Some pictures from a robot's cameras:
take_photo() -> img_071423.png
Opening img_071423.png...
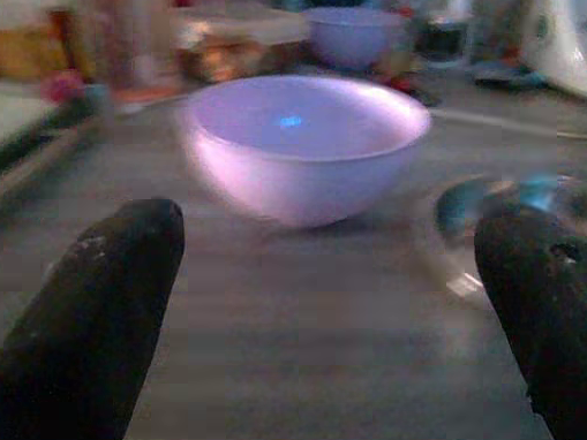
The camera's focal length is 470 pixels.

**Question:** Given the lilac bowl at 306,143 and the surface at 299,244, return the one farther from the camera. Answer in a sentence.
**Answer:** Between the surface at 299,244 and the lilac bowl at 306,143, the one that lies farther from the camera is the lilac bowl at 306,143.

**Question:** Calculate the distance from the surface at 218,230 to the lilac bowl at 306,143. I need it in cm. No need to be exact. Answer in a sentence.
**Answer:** As the crow flies, the surface at 218,230 to the lilac bowl at 306,143 is 9 cm.

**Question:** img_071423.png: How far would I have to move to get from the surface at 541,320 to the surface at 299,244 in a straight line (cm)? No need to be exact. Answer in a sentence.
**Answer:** The surface at 541,320 and the surface at 299,244 sit about 20 cm from each other.

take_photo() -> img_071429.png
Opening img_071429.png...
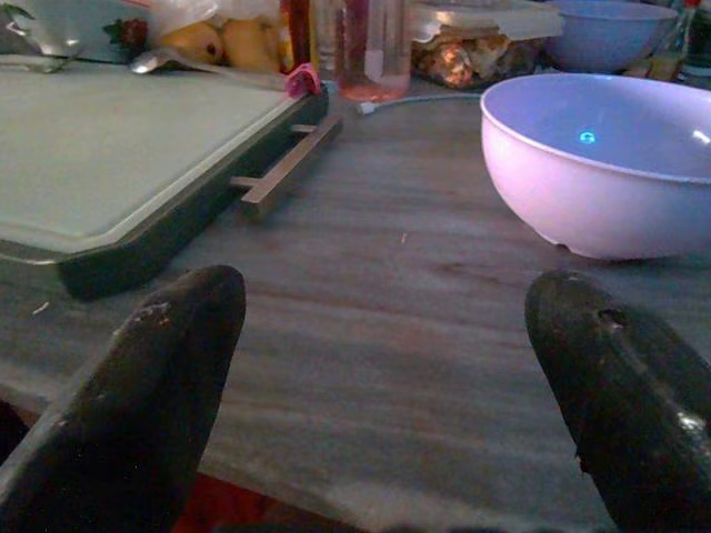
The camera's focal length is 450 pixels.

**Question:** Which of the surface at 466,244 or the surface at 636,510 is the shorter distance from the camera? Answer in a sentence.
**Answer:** Comparing how far the surface at 466,244 and the surface at 636,510 are from the camera, the nearer is the surface at 636,510.

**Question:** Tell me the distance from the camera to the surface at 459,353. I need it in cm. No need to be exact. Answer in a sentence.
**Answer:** The distance between the camera and the surface at 459,353 comes out to 19 cm.

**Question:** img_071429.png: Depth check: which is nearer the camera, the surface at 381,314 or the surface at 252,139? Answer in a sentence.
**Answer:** Of the surface at 381,314 and the surface at 252,139, the camera is closer to the surface at 381,314.

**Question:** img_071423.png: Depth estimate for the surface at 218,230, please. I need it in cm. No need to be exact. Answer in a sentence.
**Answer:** The camera sees the surface at 218,230 at a depth of 29 cm.

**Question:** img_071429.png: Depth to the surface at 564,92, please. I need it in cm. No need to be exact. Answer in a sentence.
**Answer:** The picture puts the surface at 564,92 at a depth of 27 cm.

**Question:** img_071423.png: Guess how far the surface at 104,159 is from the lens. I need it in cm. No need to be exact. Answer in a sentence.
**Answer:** From where the picture was taken, the surface at 104,159 is about 36 cm away.

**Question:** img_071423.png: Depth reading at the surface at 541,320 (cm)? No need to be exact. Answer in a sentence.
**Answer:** In camera coordinates, the surface at 541,320 has a depth of 8 cm.

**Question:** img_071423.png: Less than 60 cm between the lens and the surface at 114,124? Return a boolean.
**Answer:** True

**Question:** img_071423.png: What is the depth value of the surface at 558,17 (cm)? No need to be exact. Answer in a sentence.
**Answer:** The estimated depth of the surface at 558,17 from the camera is 49 cm.

